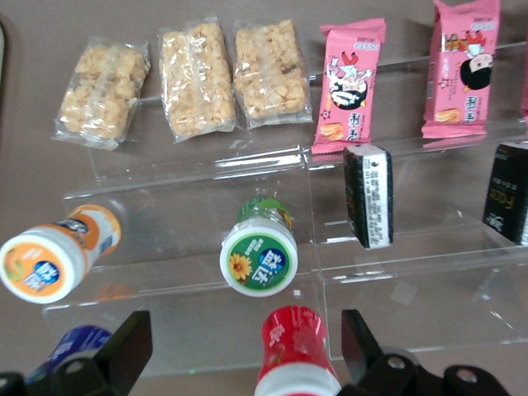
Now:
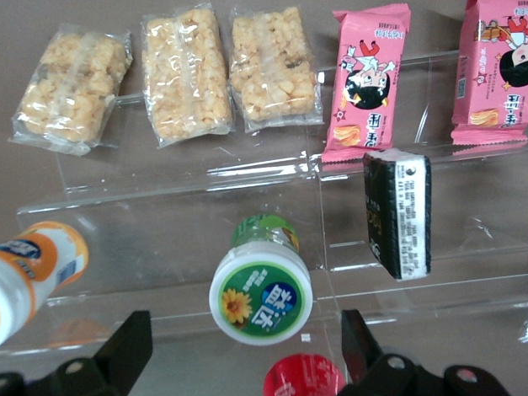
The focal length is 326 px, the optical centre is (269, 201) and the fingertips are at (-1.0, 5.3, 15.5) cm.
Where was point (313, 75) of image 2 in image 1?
[304, 80]
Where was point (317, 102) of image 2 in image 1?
[307, 104]
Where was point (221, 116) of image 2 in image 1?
[226, 116]
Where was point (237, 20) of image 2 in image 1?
[240, 32]
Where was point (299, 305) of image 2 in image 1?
[287, 266]
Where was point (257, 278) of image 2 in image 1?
[255, 245]
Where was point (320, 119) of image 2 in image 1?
[310, 117]
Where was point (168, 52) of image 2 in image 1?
[181, 61]
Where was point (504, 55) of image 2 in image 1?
[463, 63]
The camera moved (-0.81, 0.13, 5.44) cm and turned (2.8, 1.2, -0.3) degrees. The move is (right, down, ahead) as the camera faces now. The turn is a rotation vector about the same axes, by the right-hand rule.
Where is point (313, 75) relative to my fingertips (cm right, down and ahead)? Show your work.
Same point in image 1: (304, 80)
Lens distortion: small
Corrected for the turn = (304, 80) rotated by (-2.8, -1.2, 0.3) degrees = (297, 98)
Disparity in y = 98 - 75 = 23 px
Pixels from centre = 98 - 201 = -103 px
Depth = (focal length * move down - pixels from centre * move ahead) / disparity = (326 * 0.13 - (-103) * 5.44) / 23 = (42.38 - (-560.32)) / 23 = 602.7 / 23 = 26.2 cm
Right of the camera = (x - centre x) * depth / focal length = (313 - 269) * 26.2 / 326 = 3.5 cm
Down from the camera = (y - centre y) * depth / focal length = (75 - 201) * 26.2 / 326 = -10.1 cm
From the fingertips = (right, down, depth) - fingertips = (3.5, -10.1, 26.2) - (-1.0, 5.3, 15.5) = (4.5, -15.4, 10.7) cm
Would the fingertips close on that exact spot? no
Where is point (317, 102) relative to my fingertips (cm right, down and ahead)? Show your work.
Same point in image 1: (307, 104)
Lens distortion: small
Corrected for the turn = (307, 104) rotated by (-2.8, -1.2, 0.3) degrees = (300, 121)
Disparity in y = 121 - 102 = 19 px
Pixels from centre = 121 - 201 = -80 px
Depth = (focal length * move down - pixels from centre * move ahead) / disparity = (326 * 0.13 - (-80) * 5.44) / 19 = (42.38 - (-435.2)) / 19 = 477.58 / 19 = 25.1 cm
Right of the camera = (x - centre x) * depth / focal length = (317 - 269) * 25.1 / 326 = 3.7 cm
Down from the camera = (y - centre y) * depth / focal length = (102 - 201) * 25.1 / 326 = -7.6 cm
From the fingertips = (right, down, depth) - fingertips = (3.7, -7.6, 25.1) - (-1.0, 5.3, 15.5) = (4.7, -12.9, 9.6) cm
Would the fingertips close on that exact spot? no
